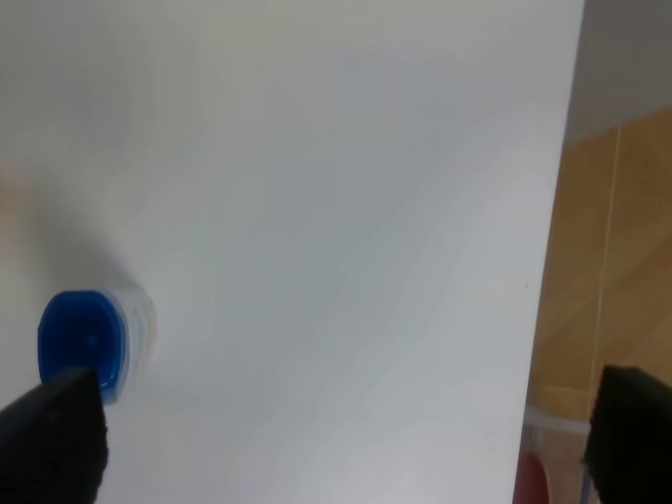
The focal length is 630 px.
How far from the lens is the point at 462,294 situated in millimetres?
471

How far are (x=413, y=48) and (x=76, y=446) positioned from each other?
1.391ft

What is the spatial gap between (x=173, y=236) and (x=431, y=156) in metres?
0.195

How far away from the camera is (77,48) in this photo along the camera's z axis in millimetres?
418

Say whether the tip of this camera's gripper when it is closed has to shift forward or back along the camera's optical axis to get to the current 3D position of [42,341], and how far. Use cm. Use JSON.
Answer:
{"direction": "forward", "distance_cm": 13.4}

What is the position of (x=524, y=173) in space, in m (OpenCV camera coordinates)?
(0.146, -0.063, 0.487)

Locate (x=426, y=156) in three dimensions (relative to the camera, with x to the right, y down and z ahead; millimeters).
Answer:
(69, -73, 470)

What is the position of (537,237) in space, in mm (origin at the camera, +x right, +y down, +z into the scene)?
(156, -14, 487)

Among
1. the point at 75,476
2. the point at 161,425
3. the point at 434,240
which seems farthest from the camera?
the point at 434,240

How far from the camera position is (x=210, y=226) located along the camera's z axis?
0.432m

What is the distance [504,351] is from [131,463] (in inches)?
10.76

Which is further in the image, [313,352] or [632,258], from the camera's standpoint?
[632,258]

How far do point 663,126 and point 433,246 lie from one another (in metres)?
1.183

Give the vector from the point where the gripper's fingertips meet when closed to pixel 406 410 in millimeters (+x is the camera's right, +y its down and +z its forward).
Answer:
(48, 80, 336)

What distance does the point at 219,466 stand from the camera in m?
0.425

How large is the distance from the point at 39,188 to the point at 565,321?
115.4 cm

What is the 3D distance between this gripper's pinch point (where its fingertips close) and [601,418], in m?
0.046

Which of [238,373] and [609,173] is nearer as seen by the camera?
[238,373]

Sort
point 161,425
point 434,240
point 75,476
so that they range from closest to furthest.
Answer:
point 75,476 < point 161,425 < point 434,240

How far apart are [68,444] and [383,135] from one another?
39.0 cm

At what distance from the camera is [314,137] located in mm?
451

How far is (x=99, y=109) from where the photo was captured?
0.420m

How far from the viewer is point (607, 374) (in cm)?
11.9

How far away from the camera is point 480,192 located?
1.568 ft

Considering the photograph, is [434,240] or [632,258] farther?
[632,258]

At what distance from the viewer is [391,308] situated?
1.501 feet

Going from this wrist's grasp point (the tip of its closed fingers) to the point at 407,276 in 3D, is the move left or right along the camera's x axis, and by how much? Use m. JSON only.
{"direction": "right", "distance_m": 0.050}
